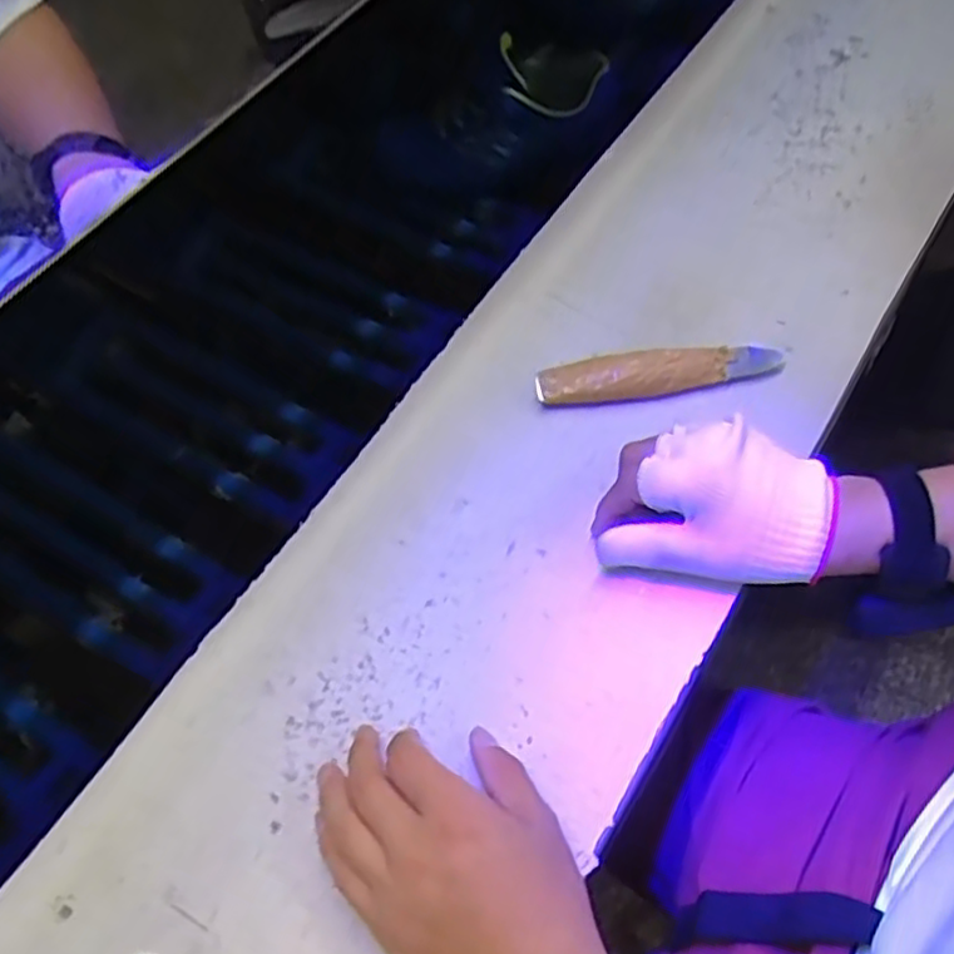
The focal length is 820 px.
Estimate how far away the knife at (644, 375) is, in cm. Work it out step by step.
Edge pixels: (535, 388), (784, 357)
Real size across the view ~ 17.0 cm
Size in the image = sqrt((784 - 535)**2 + (388 - 357)**2) = 251 px
Distance from the camera = focal length * real size / size in the image = 820 * 17.0 / 251 = 55.5 cm
